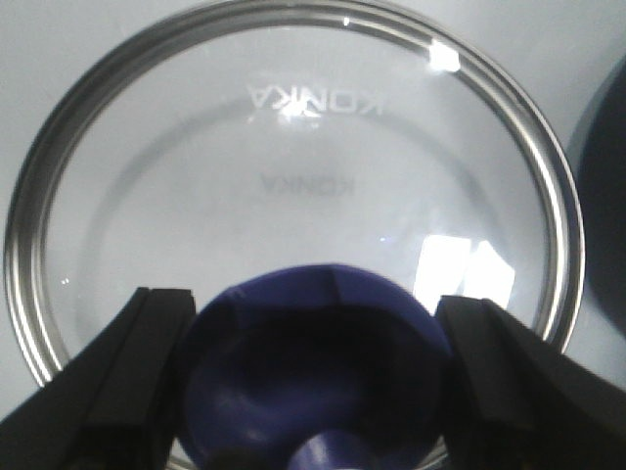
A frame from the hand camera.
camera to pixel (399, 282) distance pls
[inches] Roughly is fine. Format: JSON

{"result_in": 7}

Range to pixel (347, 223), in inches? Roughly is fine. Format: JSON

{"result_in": 7}

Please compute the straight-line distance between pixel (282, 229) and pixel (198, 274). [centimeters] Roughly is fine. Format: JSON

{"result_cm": 4}

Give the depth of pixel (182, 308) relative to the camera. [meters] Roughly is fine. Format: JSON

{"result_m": 0.10}

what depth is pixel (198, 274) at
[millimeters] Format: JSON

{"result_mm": 179}

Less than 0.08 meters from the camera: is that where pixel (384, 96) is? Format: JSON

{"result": false}

